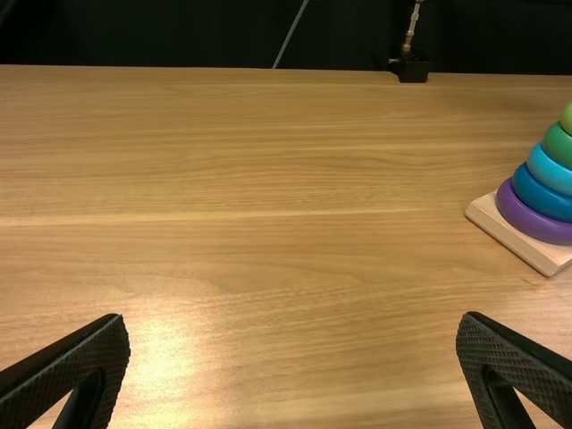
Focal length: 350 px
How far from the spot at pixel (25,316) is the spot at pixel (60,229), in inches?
3.3 in

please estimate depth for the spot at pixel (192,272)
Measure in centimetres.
26.2 cm

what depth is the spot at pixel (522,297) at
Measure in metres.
0.261 m

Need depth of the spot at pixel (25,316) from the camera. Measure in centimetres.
22.7 cm

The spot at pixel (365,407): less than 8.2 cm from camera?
Nope

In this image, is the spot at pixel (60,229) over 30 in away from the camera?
Nope

